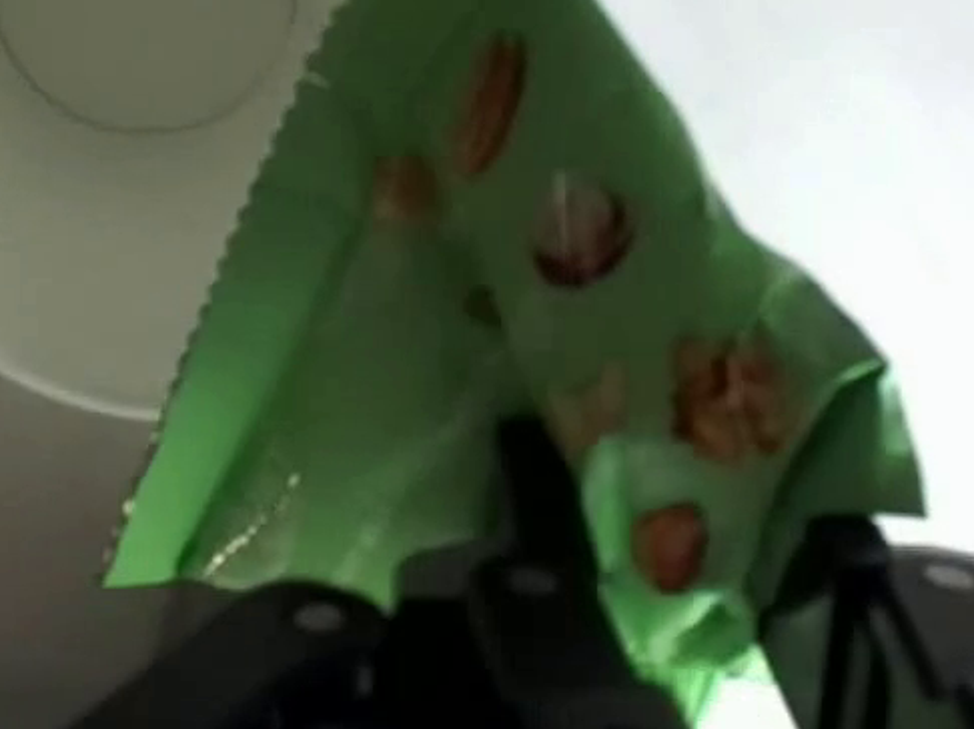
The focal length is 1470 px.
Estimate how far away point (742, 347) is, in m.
0.148
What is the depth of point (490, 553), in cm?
14.0
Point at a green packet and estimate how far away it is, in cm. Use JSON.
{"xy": [383, 357], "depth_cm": 17.0}
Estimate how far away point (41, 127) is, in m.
0.315
